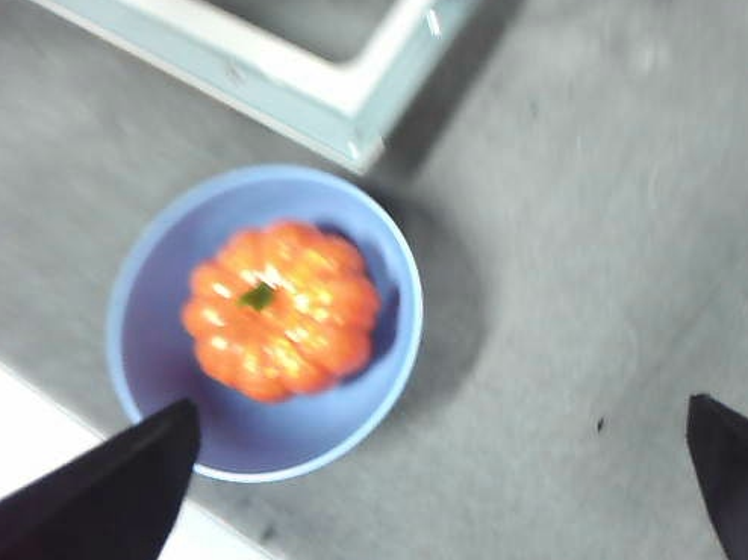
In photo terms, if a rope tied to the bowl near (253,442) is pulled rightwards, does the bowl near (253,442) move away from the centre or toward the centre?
Toward the centre.
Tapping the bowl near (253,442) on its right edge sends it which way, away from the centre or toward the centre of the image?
Away from the centre.
